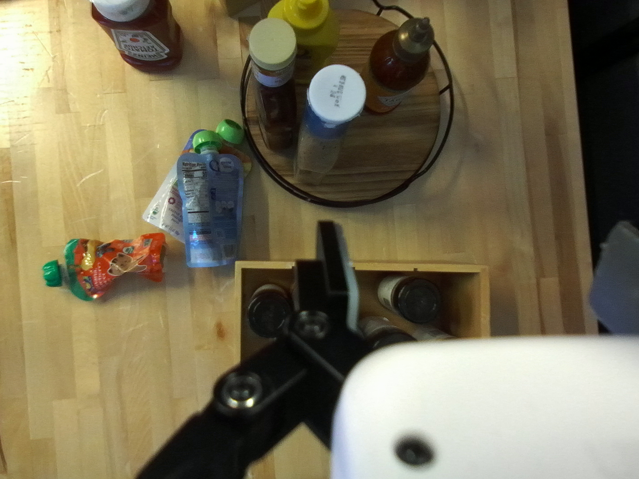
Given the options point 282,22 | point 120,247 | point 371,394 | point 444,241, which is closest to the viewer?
point 371,394

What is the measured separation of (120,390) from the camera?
536 mm

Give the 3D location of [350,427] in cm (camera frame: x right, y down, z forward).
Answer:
(0.5, 3.2, 8.0)

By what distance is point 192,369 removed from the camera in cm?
54.6

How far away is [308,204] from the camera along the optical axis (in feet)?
1.845

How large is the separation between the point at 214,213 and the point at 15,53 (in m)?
0.308

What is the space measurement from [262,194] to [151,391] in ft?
0.883

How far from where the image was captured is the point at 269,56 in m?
0.330

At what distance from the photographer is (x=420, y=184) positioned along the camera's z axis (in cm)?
57.8

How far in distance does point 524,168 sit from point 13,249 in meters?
0.622

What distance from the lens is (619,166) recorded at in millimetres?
759

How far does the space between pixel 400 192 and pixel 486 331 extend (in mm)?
189

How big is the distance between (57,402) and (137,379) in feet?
0.314

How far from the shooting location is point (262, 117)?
45.7 cm

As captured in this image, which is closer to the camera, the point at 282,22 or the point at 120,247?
the point at 282,22

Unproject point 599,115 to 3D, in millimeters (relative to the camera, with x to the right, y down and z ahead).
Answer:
(452, -202, 791)

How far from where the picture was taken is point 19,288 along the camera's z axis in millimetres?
523

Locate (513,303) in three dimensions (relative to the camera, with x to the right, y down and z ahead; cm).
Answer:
(23.5, 7.7, 59.0)

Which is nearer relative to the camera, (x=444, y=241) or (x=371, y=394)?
(x=371, y=394)

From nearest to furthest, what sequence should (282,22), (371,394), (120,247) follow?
(371,394)
(282,22)
(120,247)

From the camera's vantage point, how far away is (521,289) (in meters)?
0.591

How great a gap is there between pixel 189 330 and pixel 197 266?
0.088 m
